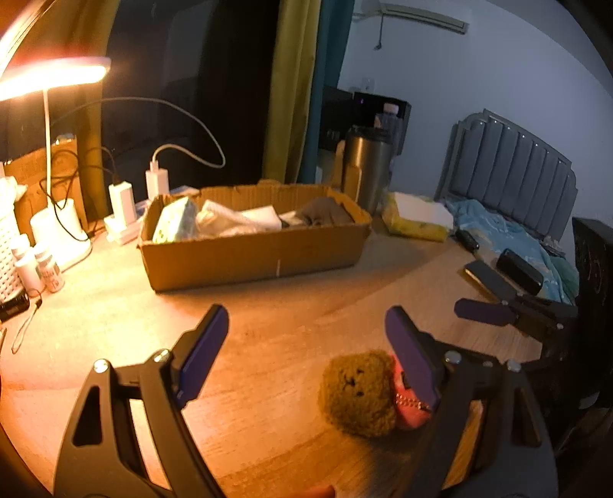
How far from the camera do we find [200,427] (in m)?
0.117

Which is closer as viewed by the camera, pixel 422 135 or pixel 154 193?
pixel 154 193

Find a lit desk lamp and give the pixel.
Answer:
(50, 77)

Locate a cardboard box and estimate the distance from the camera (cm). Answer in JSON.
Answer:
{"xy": [253, 257], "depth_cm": 23.2}

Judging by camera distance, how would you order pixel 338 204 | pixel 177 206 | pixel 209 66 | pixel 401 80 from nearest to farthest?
pixel 177 206 < pixel 338 204 < pixel 209 66 < pixel 401 80

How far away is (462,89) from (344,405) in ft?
7.399

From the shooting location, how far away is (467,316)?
0.542ft

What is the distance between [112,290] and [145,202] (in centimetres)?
20.4

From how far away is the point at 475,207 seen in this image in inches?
53.68

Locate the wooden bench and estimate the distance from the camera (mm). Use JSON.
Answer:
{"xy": [291, 314], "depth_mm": 226}

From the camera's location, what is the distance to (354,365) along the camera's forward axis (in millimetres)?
152

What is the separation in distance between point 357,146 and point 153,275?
0.350 metres

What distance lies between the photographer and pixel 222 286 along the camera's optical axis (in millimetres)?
246

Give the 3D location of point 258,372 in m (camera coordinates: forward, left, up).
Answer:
(0.168, 0.037, -0.101)

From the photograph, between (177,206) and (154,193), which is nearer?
(177,206)

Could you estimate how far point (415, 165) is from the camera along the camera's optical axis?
180.6 centimetres

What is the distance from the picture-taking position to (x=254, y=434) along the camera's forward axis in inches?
4.79

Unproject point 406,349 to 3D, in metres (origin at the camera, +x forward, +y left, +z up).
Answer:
(0.084, -0.042, -0.042)

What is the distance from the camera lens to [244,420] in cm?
13.0

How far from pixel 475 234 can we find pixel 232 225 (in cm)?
130.1
